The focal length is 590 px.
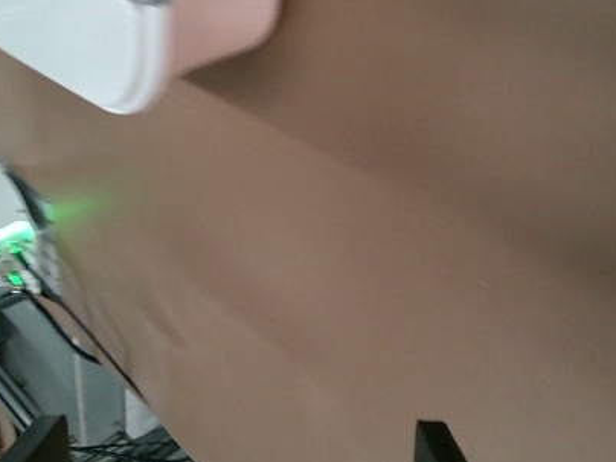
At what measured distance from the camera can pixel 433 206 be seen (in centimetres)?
44.2

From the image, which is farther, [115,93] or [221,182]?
[221,182]

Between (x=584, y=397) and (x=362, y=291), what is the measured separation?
18.9 centimetres

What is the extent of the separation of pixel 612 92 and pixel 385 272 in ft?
0.730

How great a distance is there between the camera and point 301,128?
1.644ft

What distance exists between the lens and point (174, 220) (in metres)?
0.677

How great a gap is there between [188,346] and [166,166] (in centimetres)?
24.6

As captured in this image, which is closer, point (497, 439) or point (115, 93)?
point (115, 93)

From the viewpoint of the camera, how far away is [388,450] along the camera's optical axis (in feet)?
1.871

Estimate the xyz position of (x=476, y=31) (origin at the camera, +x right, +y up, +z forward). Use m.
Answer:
(0.107, 0.127, 0.374)

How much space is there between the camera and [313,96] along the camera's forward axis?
480mm

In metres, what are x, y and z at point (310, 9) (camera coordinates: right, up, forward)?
(0.002, 0.171, 0.452)

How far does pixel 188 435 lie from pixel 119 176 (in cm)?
38.8

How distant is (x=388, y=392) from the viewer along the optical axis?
1.780 ft

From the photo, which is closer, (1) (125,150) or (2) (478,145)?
(2) (478,145)

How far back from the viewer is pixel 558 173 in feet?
1.222

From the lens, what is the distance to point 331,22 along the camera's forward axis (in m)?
0.443

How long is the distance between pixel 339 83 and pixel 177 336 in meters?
0.446

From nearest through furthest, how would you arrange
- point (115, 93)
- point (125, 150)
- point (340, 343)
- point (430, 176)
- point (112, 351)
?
point (115, 93), point (430, 176), point (340, 343), point (125, 150), point (112, 351)

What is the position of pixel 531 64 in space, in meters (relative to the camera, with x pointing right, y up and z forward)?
(0.135, 0.101, 0.360)

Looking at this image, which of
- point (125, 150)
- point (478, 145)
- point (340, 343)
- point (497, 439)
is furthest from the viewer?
point (125, 150)

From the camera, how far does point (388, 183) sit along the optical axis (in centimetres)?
46.2

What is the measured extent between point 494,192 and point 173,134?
35.5 centimetres
